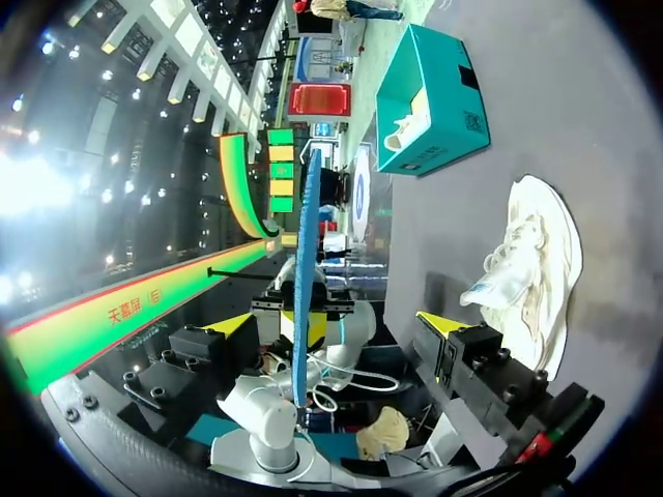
Prompt: Distance from the spot at pixel (176,182) to the spot at pixel (165,155) (feet)? Format: JSON
Response: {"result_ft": 3.2}

Prompt: Please tell me the depth of the spot at pixel (176,182) as seen from the camera. Use feet. Format: JSON
Response: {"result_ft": 17.1}

Prompt: Using depth, how far is the spot at pixel (240,177) from the spot at pixel (236,75) (feet)? Format: JSON
Response: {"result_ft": 14.8}

Prompt: From where the camera sits, does the spot at pixel (236,75) lie nearer than the spot at pixel (511,225)? Format: JSON
Response: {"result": false}

